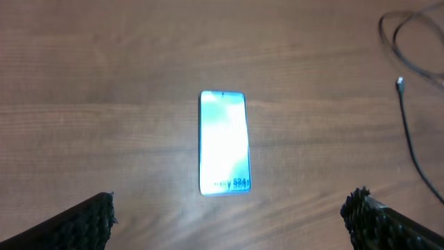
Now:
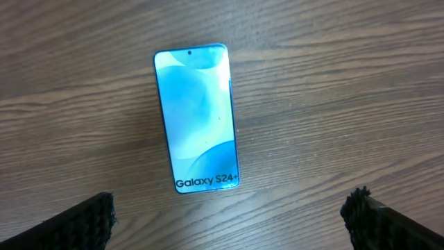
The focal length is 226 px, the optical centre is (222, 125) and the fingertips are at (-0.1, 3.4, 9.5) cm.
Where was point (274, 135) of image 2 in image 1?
[274, 156]
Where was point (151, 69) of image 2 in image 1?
[196, 101]
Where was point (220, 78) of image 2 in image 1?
[240, 112]
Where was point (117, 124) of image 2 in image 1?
[164, 132]
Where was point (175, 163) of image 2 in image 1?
[203, 166]
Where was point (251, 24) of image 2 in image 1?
[257, 87]
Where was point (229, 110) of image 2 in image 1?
[245, 132]
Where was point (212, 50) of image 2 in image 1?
[236, 95]
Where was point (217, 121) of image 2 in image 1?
[237, 138]
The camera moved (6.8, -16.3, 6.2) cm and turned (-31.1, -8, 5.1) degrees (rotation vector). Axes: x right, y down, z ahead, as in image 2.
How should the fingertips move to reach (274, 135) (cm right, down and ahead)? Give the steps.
In image 1: (274, 156)
Lens distortion: small
With the camera's turn undone = (274, 156) rotated by (31.1, 8, -5.1) degrees = (312, 19)
Parallax in y = 19 - 135 = -116 px
Pixels from centre = 19 - 125 = -106 px
Depth = (focal length * move down - pixels from centre * move ahead) / parallax = (226 * (-16.3) - (-106) * 6.2) / (-116) = (-3683.8 - (-657.2)) / (-116) = -3026.6 / (-116) = 26.1 cm
Right of the camera = (x - centre x) * depth / focal length = (274 - 222) * 26.1 / 226 = 6.0 cm
Down from the camera = (y - centre y) * depth / focal length = (135 - 125) * 26.1 / 226 = 1.2 cm
From the fingertips = (right, down, depth) - fingertips = (6.0, 1.2, 26.1) - (-0.1, 3.4, 9.5) = (6.1, -2.2, 16.6) cm
Between the fingers? no
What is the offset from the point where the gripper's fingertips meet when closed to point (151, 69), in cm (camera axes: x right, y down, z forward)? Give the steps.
In image 1: (196, 101)
Lens distortion: small
With the camera's turn undone = (196, 101) rotated by (31.1, 8, -5.1) degrees = (217, -44)
Parallax in y = -44 - 69 = -113 px
Pixels from centre = -44 - 125 = -169 px
Depth = (focal length * move down - pixels from centre * move ahead) / parallax = (226 * (-16.3) - (-169) * 6.2) / (-113) = (-3683.8 - (-1047.8)) / (-113) = -2636 / (-113) = 23.3 cm
Right of the camera = (x - centre x) * depth / focal length = (151 - 222) * 23.3 / 226 = -7.3 cm
Down from the camera = (y - centre y) * depth / focal length = (69 - 125) * 23.3 / 226 = -5.8 cm
From the fingertips = (right, down, depth) - fingertips = (-7.3, -5.8, 23.3) - (-0.1, 3.4, 9.5) = (-7.2, -9.2, 13.8) cm
Between the fingers? no
